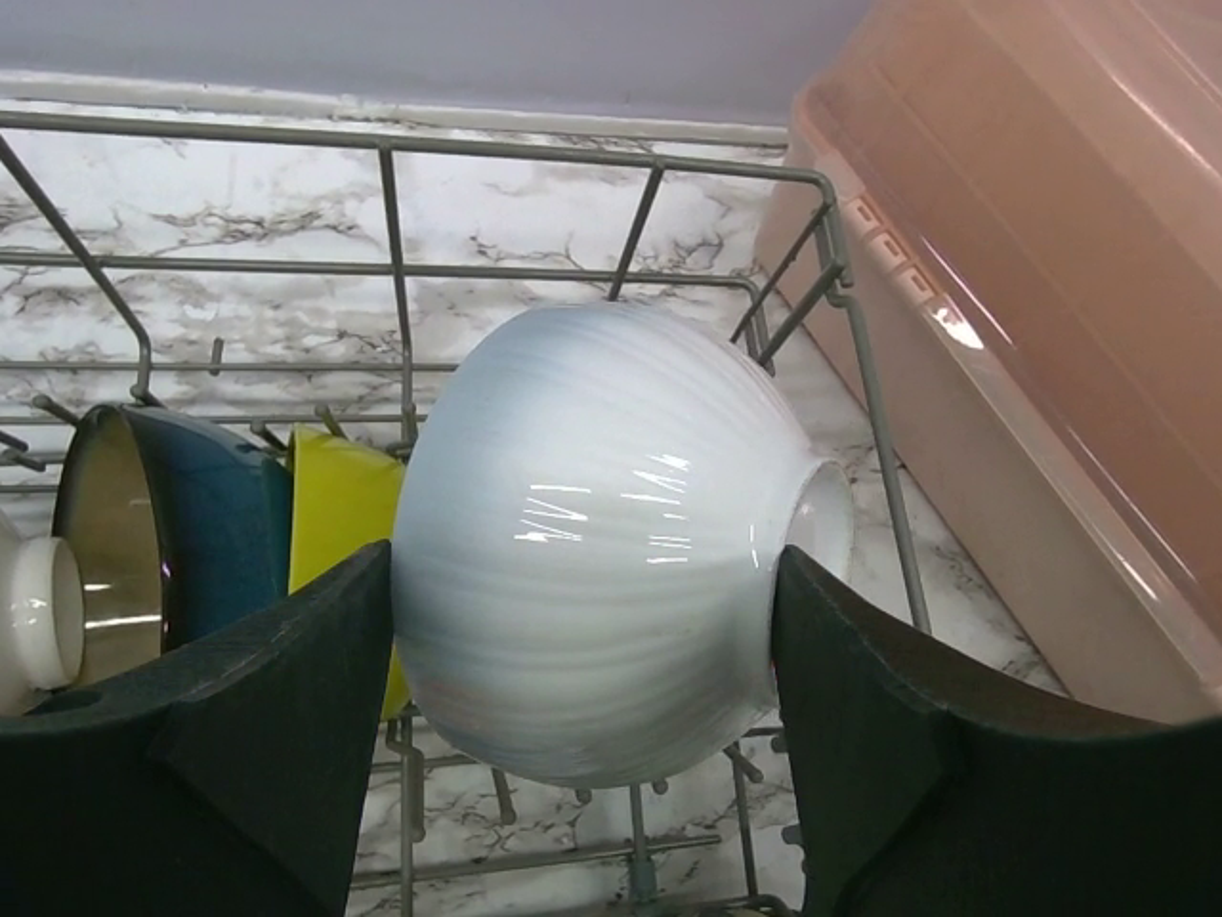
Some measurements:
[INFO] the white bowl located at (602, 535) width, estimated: 7.6 cm
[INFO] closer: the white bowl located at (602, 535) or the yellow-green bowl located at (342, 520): the white bowl
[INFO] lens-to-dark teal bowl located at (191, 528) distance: 19.3 cm
